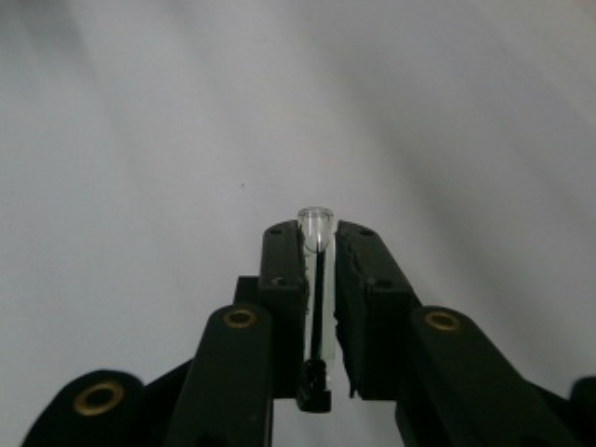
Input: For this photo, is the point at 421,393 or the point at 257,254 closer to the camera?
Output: The point at 421,393
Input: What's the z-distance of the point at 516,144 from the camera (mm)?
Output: 164 mm
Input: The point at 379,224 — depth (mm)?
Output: 155 mm
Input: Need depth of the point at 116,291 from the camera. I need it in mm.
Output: 150 mm
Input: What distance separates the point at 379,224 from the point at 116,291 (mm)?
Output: 103 mm
